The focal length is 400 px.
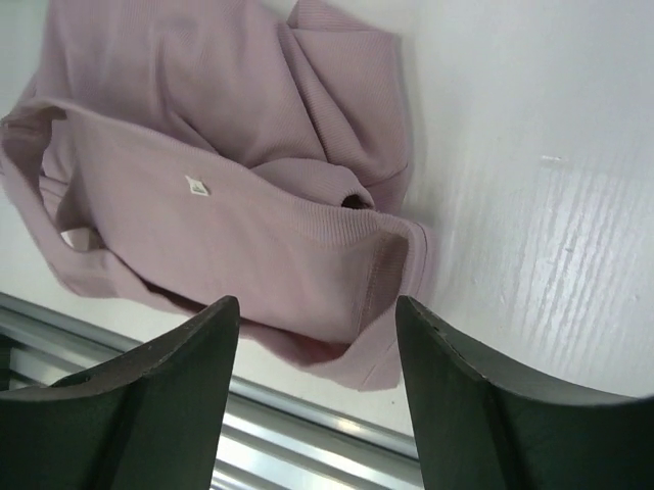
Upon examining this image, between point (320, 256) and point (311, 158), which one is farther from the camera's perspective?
point (311, 158)

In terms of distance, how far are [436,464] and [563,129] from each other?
0.579ft

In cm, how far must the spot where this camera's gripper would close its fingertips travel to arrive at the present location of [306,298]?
6.7

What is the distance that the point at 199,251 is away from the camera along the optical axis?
239 millimetres

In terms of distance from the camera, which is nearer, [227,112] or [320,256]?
[320,256]

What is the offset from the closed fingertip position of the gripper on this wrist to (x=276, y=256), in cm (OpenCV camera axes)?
(-2.3, -1.6, 6.3)

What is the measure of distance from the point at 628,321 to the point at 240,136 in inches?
8.84

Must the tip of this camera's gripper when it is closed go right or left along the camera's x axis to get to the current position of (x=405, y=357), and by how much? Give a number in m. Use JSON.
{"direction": "right", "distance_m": 0.030}

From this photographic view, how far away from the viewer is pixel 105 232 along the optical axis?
0.865ft

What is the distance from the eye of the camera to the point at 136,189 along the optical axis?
0.797 feet

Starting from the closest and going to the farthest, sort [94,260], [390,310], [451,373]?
[451,373], [390,310], [94,260]

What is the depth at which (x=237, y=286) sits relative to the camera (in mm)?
236

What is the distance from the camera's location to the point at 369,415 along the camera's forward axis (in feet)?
0.82

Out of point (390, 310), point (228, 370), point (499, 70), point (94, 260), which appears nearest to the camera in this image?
point (228, 370)

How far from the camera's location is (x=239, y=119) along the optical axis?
0.22 metres

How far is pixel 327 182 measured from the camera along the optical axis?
186 mm

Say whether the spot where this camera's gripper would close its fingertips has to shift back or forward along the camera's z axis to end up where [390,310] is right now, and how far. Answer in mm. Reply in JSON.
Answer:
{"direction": "forward", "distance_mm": 29}

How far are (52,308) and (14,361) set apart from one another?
75 millimetres

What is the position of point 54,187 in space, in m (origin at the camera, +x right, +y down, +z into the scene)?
(-0.199, -0.045, 0.290)

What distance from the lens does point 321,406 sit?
0.26m

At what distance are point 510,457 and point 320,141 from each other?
182mm

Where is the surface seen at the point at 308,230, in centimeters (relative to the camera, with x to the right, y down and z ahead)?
(-0.9, -0.8, 18.2)

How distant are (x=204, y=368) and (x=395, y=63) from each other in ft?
0.59

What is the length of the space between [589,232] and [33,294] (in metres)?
0.41

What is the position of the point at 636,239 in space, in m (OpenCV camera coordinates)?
(0.152, -0.004, 0.194)

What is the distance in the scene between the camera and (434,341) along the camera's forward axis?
9.9 centimetres
